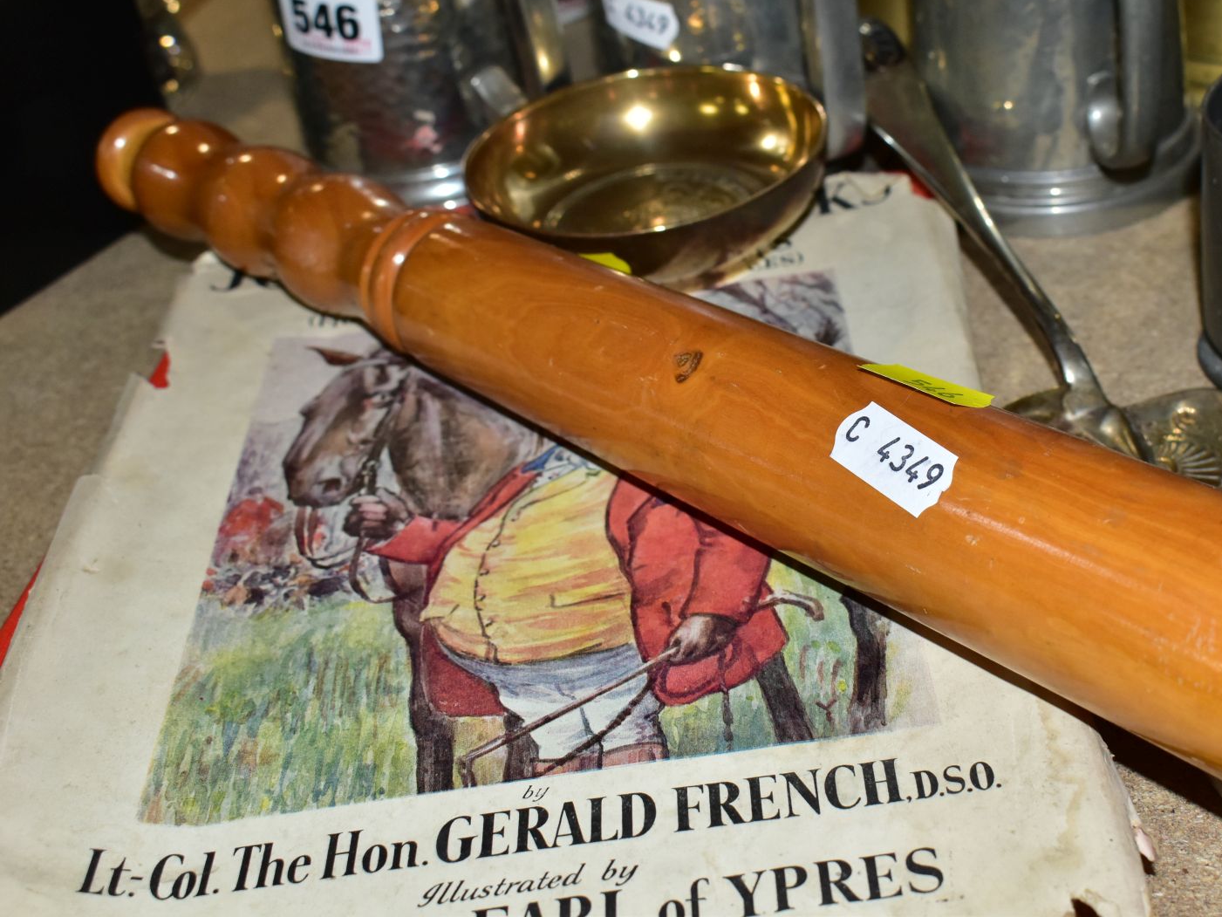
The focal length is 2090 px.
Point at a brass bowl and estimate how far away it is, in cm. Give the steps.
Pixel: (655, 167)
Endpoints: (467, 180), (822, 158)
Apparent span = sqrt((822 - 467)**2 + (180 - 158)**2) = 356 px
Actual span ~ 10.8 cm
Depth = focal length * actual span / apparent span = 2090 * 10.8 / 356 = 63.4 cm
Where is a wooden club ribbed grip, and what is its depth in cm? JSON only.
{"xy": [989, 561], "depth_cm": 43.8}
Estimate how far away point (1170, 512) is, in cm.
42.9
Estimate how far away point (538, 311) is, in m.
0.519
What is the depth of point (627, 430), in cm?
49.6
